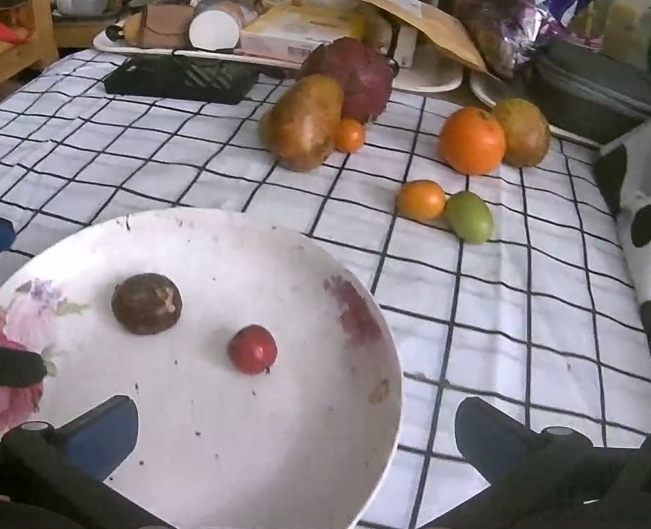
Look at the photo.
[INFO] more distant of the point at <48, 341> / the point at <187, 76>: the point at <187, 76>
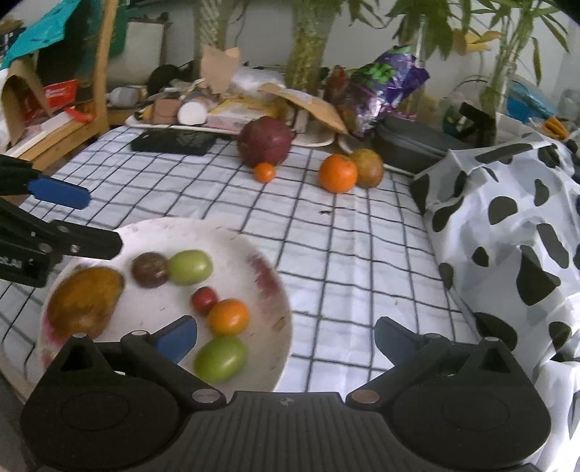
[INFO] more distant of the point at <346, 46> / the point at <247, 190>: the point at <346, 46>
